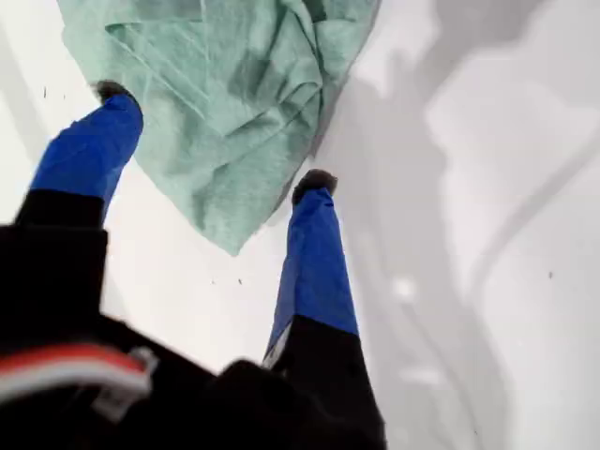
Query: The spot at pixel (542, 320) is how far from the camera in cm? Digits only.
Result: 23.6
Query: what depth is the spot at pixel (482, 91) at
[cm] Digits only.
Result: 21.8
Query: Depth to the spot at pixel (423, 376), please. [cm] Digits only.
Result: 28.5
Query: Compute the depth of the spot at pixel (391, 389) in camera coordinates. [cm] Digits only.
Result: 29.7
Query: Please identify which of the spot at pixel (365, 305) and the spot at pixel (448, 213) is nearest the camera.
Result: spot at pixel (448, 213)
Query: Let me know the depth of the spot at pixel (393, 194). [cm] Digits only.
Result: 25.4
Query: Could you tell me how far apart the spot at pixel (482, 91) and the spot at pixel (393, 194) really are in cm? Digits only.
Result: 6.8
